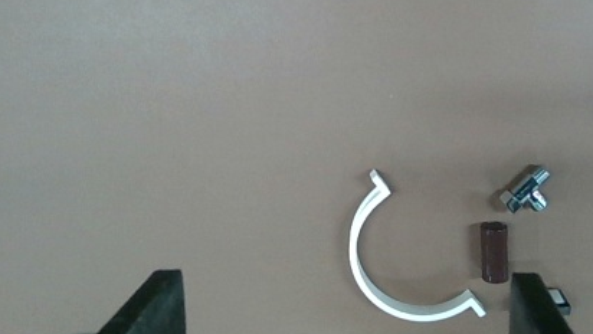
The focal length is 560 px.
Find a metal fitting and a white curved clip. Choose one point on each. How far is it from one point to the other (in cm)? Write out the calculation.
Metal fitting: at (523, 195), depth ≈ 60.7 cm
White curved clip: at (410, 311), depth ≈ 61.5 cm
Offset in the image plane ≈ 17.9 cm
Depth offset = 61.5 - 60.7 = 0.8 cm
Straight-line distance = √(offset in the image plane² + depth offset²) = √(17.9² + 0.8²) = 17.9 cm
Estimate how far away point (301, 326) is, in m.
0.63
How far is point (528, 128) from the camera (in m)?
0.62
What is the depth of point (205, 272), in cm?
61.9
